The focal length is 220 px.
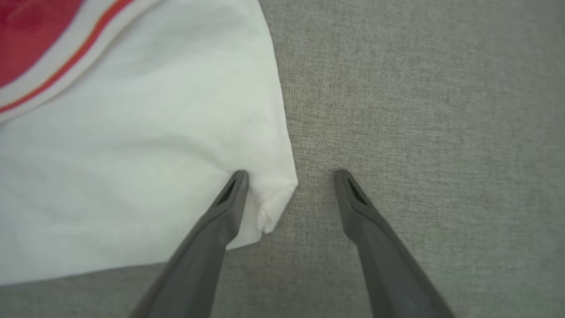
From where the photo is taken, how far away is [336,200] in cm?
9.6

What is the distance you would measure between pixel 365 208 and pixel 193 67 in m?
0.092

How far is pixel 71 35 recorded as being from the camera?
0.087 m

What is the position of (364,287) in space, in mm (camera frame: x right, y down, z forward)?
(36, 56, 94)

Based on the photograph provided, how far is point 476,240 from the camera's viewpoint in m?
0.099

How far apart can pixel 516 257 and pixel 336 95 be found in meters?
0.119

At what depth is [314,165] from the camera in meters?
0.097

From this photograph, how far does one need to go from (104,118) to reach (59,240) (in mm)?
53

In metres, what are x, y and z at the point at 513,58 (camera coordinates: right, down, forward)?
(0.133, -0.057, 0.117)

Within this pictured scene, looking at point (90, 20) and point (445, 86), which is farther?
point (445, 86)

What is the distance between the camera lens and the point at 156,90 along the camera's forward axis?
93 millimetres

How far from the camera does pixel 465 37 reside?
11.6 cm

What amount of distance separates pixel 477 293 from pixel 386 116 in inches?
3.68

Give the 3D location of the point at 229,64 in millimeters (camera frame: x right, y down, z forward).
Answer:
(-23, -42, 97)

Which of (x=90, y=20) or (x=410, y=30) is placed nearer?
(x=90, y=20)

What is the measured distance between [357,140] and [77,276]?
0.134m

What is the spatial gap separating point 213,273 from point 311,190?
4.9cm

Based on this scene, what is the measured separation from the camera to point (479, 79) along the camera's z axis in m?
0.112

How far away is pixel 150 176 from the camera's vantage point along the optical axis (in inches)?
3.57

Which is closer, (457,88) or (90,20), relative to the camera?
(90,20)

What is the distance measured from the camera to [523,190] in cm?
10.4
